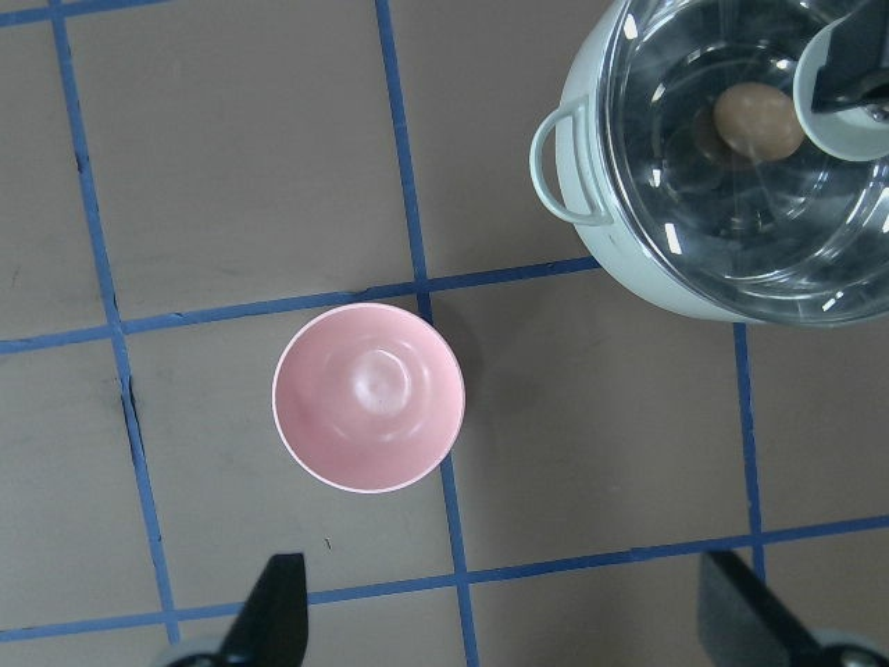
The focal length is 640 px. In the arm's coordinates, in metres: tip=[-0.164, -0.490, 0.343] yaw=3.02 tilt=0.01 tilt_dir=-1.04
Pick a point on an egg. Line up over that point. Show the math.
Egg: at (754, 117)
Spot straight below the gripper: (468, 368)
Offset right in the image ≈ 0.185 m
Offset up in the image ≈ 0.173 m
Image right, in the arm's axes = (cos(yaw), sin(yaw)) = (cos(3.02), sin(3.02)) = (-0.993, 0.121)
Image up, in the arm's axes = (-sin(yaw), cos(yaw)) = (-0.121, -0.993)
Move = offset right × image right + offset up × image up = 0.185 × (-0.993, 0.121) + 0.173 × (-0.121, -0.993) = (-0.205, -0.149) m
Goal = tip + move = (-0.164, -0.490) + (-0.205, -0.149) = (-0.369, -0.639) m
Distance to move = √((-0.205)² + (-0.149)²) = 0.253 m
Lined up to begin with (within 0.02 m)? 0.253 ≥ 0.02, so no
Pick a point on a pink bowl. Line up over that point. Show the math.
Pink bowl: at (368, 399)
Spot straight below the gripper: (468, 368)
Offset right in the image ≈ -0.078 m
Offset up in the image ≈ -0.023 m
Image right, in the arm's axes = (cos(yaw), sin(yaw)) = (cos(3.02), sin(3.02)) = (-0.993, 0.121)
Image up, in the arm's axes = (-sin(yaw), cos(yaw)) = (-0.121, -0.993)
Move = offset right × image right + offset up × image up = -0.078 × (-0.993, 0.121) + (-0.023) × (-0.121, -0.993) = (0.080, 0.013) m
Goal = tip + move = (-0.164, -0.490) + (0.080, 0.013) = (-0.084, -0.477) m
Distance to move = √(0.080² + 0.013²) = 0.081 m
Lined up to begin with (within 0.02 m)? 0.081 ≥ 0.02, so no
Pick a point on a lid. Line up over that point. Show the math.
Lid: at (767, 223)
Spot straight below the gripper: (468, 368)
Offset right in the image ≈ 0.202 m
Offset up in the image ≈ 0.106 m
Image right, in the arm's axes = (cos(yaw), sin(yaw)) = (cos(3.02), sin(3.02)) = (-0.993, 0.121)
Image up, in the arm's axes = (-sin(yaw), cos(yaw)) = (-0.121, -0.993)
Move = offset right × image right + offset up × image up = 0.202 × (-0.993, 0.121) + 0.106 × (-0.121, -0.993) = (-0.213, -0.081) m
Goal = tip + move = (-0.164, -0.490) + (-0.213, -0.081) = (-0.377, -0.571) m
Distance to move = √((-0.213)² + (-0.081)²) = 0.228 m
Lined up to begin with (within 0.02 m)? 0.228 ≥ 0.02, so no
